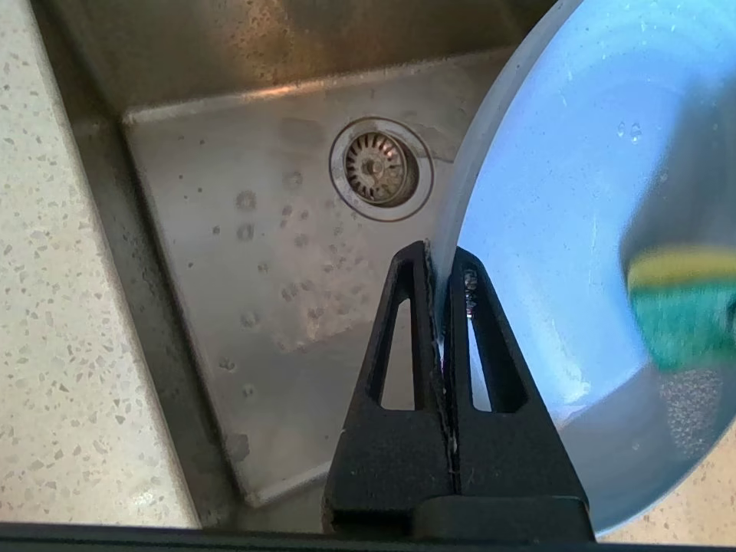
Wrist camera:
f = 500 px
**Point <138, 64> is further than point <555, 197> by how much?**
243 millimeters

**Assess if point <236, 484> is at a larger distance from the camera than point <712, 83>.**
Yes

**Are the camera and point <4, 79> separated by more than 200 millimeters?**
Yes

**Does point <212, 379> fall at a range of less than 800 millimeters from the camera?**
Yes

**How long would a straight line from point <236, 484> to point <585, 205> be?**
389 millimeters

**How distant is point <4, 79> from point <712, 83>?**
309 millimeters

**Is the camera more than 100 millimeters away from point <585, 205>?**
Yes

**Please determine how far apart point <555, 197> and point <138, 64> are.**
379 millimeters

